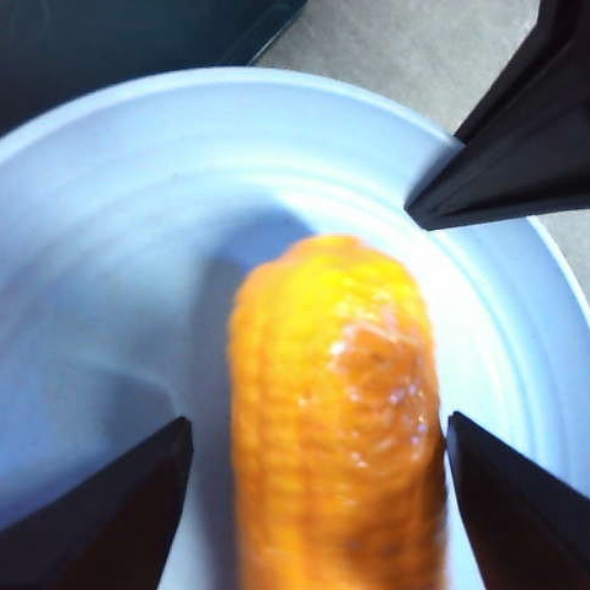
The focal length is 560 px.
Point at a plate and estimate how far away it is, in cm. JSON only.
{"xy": [68, 246], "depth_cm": 12.3}
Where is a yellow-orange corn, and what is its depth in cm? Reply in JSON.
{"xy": [337, 407], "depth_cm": 10.8}
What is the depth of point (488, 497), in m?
0.098
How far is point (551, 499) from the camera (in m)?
0.084
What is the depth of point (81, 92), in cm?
23.2
